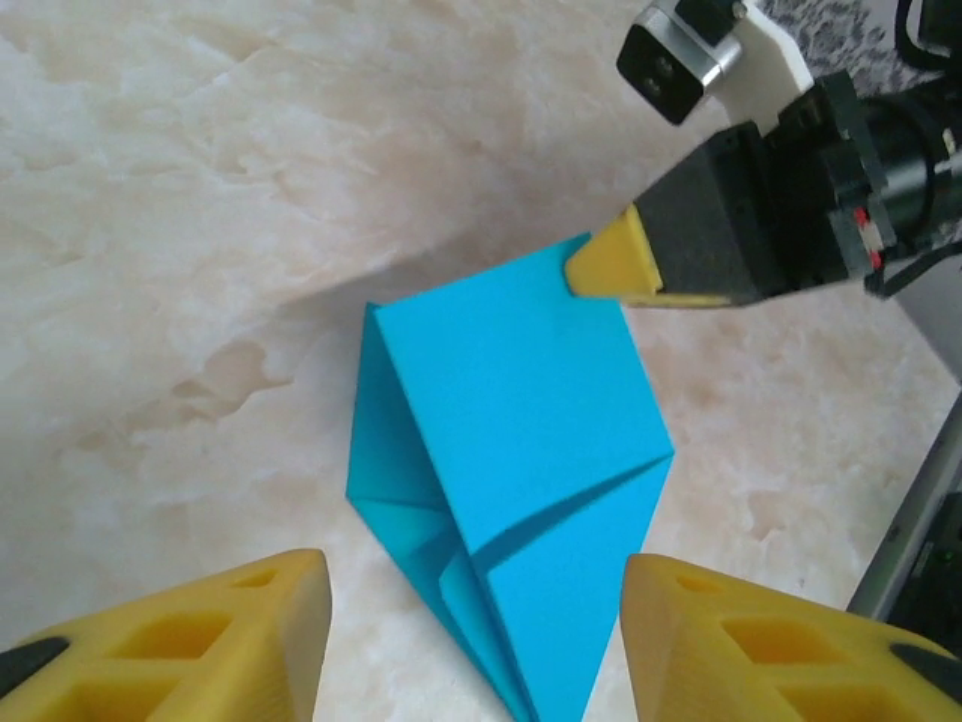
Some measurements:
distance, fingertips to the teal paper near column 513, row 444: 13.1 cm
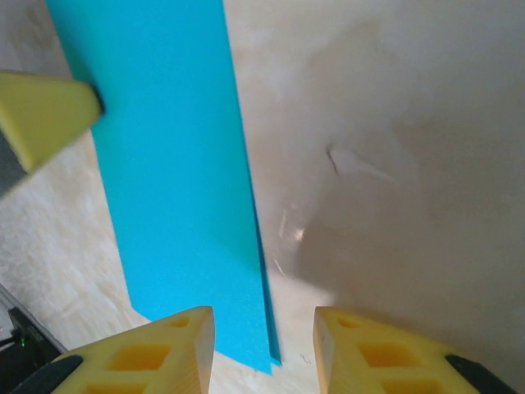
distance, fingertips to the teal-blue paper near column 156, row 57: 9.4 cm
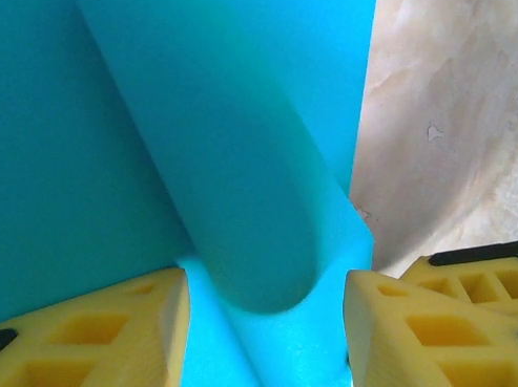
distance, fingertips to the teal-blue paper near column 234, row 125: 4.4 cm
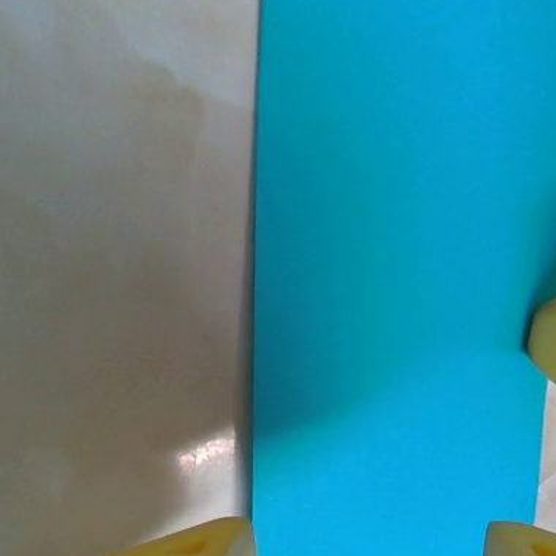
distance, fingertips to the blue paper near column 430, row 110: 8.4 cm
